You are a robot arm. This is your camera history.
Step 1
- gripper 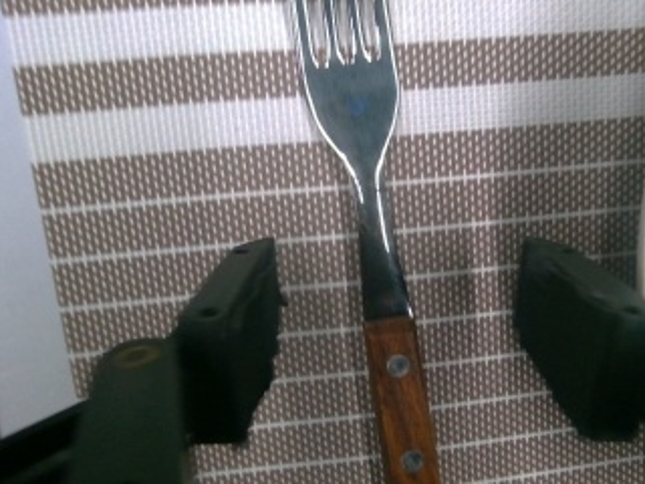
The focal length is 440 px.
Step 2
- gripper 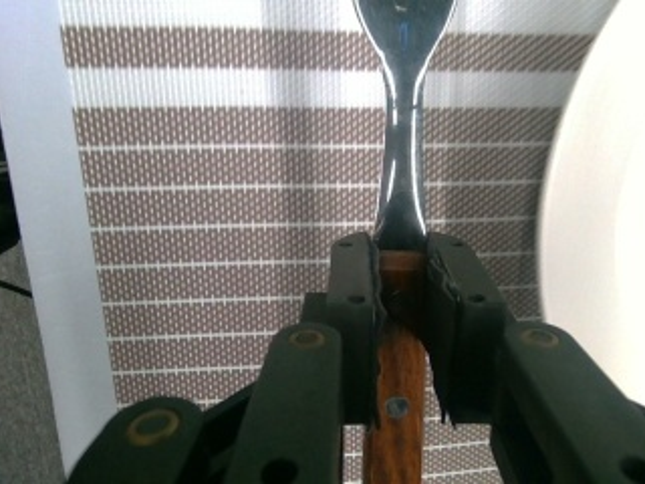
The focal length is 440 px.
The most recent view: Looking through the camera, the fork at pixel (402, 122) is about 9 centimetres away.
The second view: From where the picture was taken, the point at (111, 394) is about 16 centimetres away.
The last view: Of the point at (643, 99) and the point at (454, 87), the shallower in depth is the point at (643, 99).
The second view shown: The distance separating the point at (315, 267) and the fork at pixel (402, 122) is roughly 7 centimetres.
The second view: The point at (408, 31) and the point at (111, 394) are 15 centimetres apart.
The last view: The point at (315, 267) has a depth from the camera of 15 centimetres.
